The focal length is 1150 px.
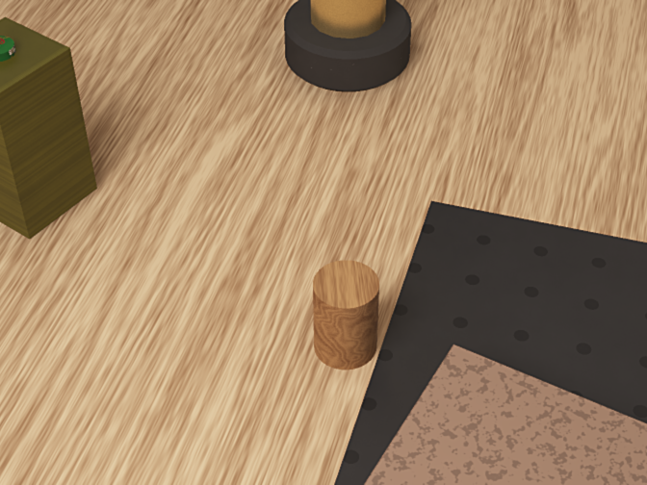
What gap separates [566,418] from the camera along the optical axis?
560mm

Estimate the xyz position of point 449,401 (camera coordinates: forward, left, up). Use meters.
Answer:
(0.568, -0.062, -0.079)

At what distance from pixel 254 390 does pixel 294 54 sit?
28.6 cm

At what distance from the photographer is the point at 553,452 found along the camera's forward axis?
54.6cm

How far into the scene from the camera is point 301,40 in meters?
0.802

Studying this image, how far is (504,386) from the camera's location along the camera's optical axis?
57.5 cm

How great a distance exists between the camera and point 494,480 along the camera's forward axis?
1.754 feet

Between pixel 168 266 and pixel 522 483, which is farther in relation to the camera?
pixel 168 266

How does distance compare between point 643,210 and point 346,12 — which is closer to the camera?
point 643,210

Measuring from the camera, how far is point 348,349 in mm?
622

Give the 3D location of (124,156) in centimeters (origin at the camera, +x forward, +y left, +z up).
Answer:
(76.6, 13.2, 5.7)

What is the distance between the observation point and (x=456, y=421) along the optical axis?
56.0 cm

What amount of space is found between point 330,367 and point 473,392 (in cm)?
9.5

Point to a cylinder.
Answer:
(346, 314)

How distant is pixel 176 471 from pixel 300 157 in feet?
0.835

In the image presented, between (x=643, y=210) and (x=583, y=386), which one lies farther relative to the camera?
(x=643, y=210)

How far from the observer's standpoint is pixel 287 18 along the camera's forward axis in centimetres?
82.2

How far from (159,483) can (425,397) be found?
141mm
